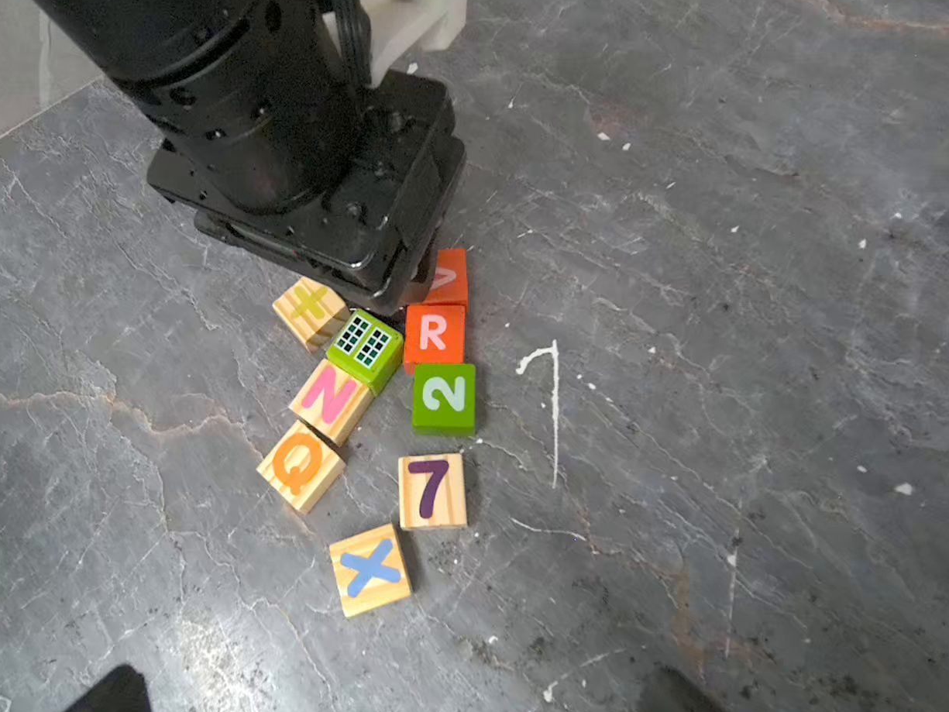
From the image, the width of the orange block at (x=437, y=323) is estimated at 2.9 cm.
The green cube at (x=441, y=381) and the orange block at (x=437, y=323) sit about 2.9 cm from each other.
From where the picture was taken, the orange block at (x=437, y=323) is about 25.8 cm away.
